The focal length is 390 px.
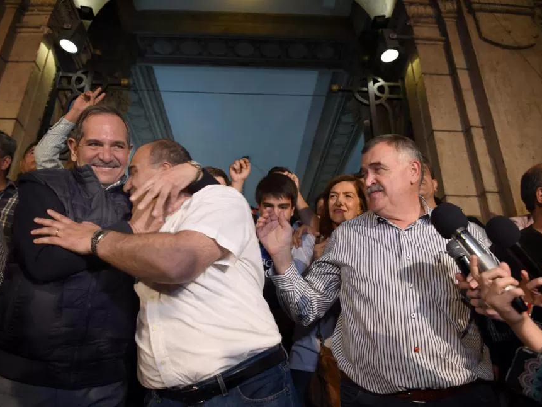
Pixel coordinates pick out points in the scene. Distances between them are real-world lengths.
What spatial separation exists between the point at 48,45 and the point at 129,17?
2.56 m

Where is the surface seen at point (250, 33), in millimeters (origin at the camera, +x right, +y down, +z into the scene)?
(-345, -2879, 6680)

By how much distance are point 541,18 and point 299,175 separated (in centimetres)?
779

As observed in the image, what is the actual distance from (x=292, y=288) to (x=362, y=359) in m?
0.42

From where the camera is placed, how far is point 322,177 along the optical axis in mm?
11426

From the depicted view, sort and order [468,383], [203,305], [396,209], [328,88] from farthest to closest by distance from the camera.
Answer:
[328,88] → [396,209] → [468,383] → [203,305]

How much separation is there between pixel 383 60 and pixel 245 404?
438 centimetres

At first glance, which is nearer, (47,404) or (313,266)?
(47,404)

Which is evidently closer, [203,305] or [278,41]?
[203,305]

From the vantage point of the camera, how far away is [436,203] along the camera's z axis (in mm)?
2893

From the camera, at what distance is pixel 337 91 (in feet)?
15.4

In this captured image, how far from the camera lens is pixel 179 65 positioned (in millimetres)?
7052

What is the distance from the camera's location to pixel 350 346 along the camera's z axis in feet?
5.65

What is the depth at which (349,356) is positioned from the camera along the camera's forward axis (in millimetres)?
1732

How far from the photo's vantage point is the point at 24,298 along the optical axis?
4.29 ft

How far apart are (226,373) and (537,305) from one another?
1011 mm

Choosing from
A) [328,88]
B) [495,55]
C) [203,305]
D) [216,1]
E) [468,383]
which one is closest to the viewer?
[203,305]

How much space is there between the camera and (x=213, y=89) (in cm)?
901

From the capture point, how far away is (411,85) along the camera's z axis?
461 cm

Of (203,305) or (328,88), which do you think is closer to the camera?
(203,305)

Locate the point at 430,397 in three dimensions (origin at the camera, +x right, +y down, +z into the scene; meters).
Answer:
(0.60, 0.73, 1.51)

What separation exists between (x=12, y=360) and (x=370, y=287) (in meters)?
1.37

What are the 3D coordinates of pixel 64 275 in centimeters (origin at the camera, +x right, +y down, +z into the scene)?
(-68, 24, 127)
